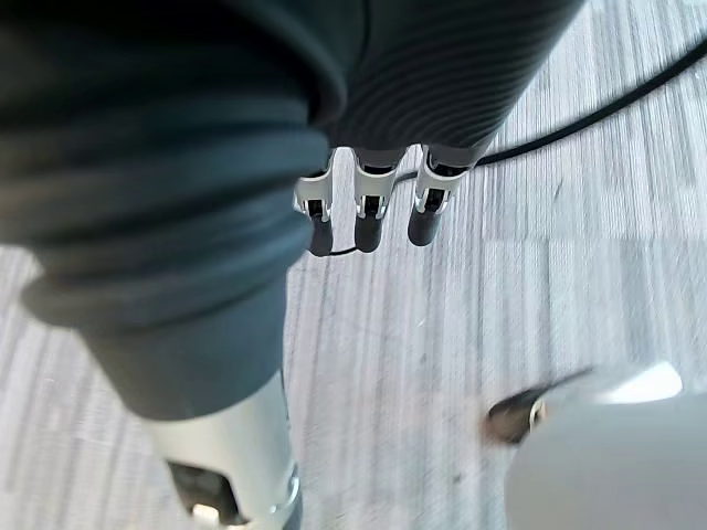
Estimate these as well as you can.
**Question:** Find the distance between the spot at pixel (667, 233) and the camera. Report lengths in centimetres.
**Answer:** 51.5 cm.

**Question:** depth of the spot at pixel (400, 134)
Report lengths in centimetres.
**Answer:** 8.4 cm.

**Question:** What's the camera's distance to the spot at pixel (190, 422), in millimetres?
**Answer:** 61 mm.

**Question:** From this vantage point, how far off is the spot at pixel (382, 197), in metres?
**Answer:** 0.163 m.

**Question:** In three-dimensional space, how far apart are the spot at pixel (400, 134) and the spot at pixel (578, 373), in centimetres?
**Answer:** 56.0 cm.

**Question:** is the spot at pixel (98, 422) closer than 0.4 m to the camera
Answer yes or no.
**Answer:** No.

